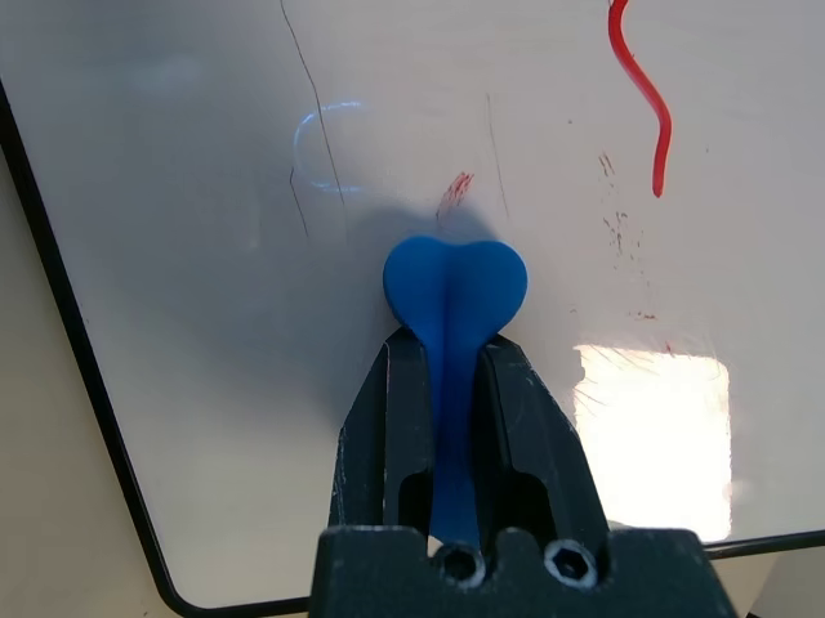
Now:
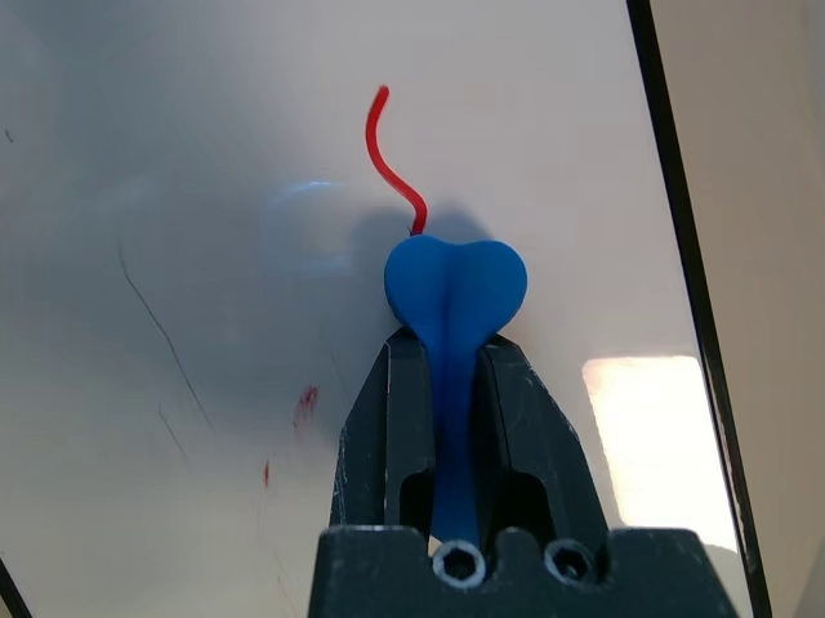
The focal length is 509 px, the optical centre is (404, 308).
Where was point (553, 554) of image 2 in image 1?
on the gripper
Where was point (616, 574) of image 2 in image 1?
on the gripper
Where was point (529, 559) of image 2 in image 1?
on the gripper
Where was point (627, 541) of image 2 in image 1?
on the gripper
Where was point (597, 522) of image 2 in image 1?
on the gripper
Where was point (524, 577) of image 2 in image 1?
on the gripper
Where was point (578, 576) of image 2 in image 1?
on the gripper
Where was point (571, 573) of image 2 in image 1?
on the gripper
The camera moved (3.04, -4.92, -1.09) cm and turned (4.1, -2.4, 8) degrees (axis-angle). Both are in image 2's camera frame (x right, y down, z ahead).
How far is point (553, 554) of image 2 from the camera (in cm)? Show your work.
Match in image 1: it moves with the camera, so can't triangulate
Estimated depth: about 6.2 cm
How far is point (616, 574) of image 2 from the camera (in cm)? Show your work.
Match in image 1: it moves with the camera, so can't triangulate
Estimated depth: about 5.9 cm
